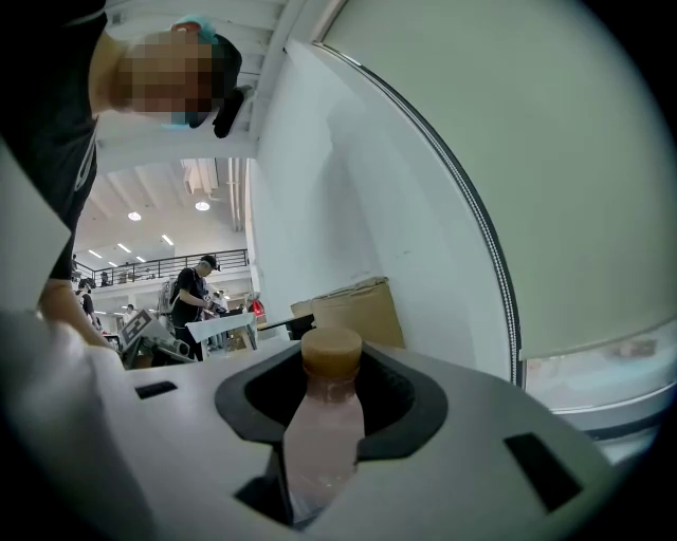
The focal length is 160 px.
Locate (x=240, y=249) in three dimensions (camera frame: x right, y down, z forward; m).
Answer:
(-4.590, -0.796, 6.984)

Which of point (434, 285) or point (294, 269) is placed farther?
point (294, 269)

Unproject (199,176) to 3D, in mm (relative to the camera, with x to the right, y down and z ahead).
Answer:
(-4896, -3200, 4223)

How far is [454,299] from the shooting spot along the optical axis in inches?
5.26

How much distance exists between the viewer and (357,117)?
21.0 centimetres

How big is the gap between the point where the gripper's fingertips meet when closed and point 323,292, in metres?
0.338

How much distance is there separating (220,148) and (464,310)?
2.299m

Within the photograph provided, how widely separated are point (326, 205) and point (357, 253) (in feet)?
0.513

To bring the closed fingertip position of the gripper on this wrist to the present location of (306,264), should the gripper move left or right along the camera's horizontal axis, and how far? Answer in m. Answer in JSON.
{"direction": "left", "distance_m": 0.098}

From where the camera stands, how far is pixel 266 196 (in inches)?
46.75

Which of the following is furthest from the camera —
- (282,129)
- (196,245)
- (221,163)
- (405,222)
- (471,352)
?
(196,245)

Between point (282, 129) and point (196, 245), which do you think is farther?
point (196, 245)

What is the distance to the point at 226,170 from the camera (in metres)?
4.511

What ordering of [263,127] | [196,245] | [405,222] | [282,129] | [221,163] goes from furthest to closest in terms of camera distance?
[196,245]
[221,163]
[263,127]
[282,129]
[405,222]

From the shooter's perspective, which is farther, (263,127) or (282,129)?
(263,127)

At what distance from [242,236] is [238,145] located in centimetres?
650.8

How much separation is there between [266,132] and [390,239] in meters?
1.594

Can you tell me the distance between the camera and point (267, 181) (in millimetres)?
1110

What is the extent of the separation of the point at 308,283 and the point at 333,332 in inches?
18.07

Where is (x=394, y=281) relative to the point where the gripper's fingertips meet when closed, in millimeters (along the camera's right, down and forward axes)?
(82, -33, 96)

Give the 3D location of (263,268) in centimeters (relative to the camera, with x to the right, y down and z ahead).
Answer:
(-88.1, 2.9, 184.2)

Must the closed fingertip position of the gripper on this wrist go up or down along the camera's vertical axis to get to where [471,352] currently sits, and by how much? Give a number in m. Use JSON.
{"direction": "down", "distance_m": 0.031}

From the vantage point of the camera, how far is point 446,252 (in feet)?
0.449

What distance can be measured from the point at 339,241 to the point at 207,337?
140.9cm

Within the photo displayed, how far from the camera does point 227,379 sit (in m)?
0.051

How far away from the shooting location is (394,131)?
0.552 ft

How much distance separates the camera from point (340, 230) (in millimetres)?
336
